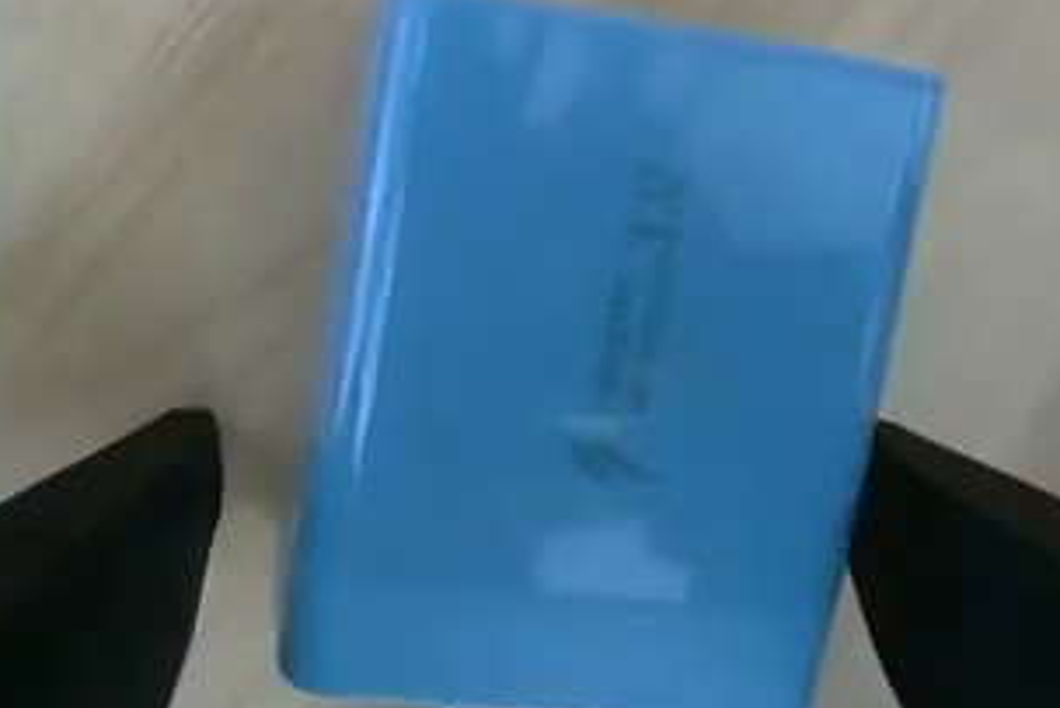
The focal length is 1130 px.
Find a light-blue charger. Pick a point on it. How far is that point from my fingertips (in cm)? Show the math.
Where the fingertips would meet: at (519, 463), depth ≈ 11.0 cm
Light-blue charger: at (608, 395), depth ≈ 8.4 cm
Ahead = object depth − fingertip depth = 8.4 − 11.0 = -2.6 cm
Right of the fingertips ≈ 0.4 cm
Down from the fingertips ≈ -0.9 cm
Total distance = √(ahead² + right² + down²) = √((-2.6)² + 0.4² + (-0.9)²) = 2.8 cm
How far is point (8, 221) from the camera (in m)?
0.095
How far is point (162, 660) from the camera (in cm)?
9.3
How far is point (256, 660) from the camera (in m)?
0.105
